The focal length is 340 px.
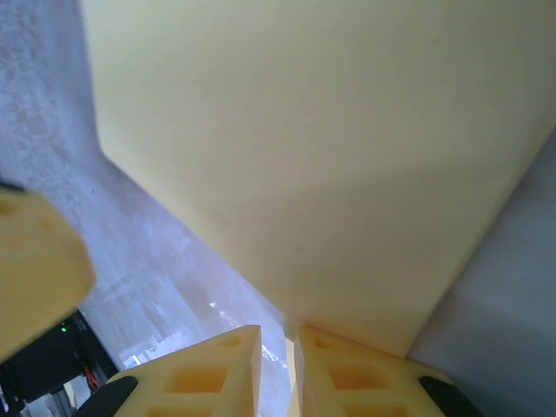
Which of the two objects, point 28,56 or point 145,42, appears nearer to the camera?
point 145,42

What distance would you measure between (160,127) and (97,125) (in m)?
0.07

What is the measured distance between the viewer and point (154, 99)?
113mm

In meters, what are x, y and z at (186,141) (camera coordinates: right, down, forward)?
(-0.029, -0.022, 0.106)

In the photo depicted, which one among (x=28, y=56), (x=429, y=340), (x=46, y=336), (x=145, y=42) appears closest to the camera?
(x=429, y=340)

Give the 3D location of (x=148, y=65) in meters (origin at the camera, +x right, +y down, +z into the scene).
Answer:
(-0.042, -0.047, 0.109)

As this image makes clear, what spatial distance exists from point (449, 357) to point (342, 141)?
0.151 ft

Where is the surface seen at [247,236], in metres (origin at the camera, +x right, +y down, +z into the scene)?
(-0.009, 0.007, 0.098)

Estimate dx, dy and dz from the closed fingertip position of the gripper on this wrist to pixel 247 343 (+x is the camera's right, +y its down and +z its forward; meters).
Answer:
(-0.008, -0.005, -0.016)

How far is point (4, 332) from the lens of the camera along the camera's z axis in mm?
69

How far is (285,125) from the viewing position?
75mm

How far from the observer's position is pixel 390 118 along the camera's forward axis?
0.187ft

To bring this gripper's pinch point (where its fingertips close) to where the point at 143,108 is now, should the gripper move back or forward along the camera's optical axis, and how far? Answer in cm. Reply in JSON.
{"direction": "forward", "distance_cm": 2.7}

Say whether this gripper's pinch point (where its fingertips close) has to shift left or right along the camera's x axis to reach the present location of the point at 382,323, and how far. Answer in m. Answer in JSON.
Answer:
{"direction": "right", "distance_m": 0.021}

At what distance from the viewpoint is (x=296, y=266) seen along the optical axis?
0.09 metres

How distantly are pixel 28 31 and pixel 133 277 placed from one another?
159 millimetres

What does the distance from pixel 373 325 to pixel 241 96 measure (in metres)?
0.06

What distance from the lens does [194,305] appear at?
142mm

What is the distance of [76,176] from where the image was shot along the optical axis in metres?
0.22

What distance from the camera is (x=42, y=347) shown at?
352mm

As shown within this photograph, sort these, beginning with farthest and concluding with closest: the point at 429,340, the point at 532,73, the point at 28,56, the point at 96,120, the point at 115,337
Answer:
the point at 115,337
the point at 28,56
the point at 96,120
the point at 429,340
the point at 532,73

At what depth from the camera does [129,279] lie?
196 mm

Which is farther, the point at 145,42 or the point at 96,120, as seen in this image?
the point at 96,120

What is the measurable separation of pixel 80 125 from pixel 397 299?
0.605 feet

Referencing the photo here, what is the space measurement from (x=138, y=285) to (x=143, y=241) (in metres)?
0.04

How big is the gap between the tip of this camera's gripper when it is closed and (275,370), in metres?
0.02
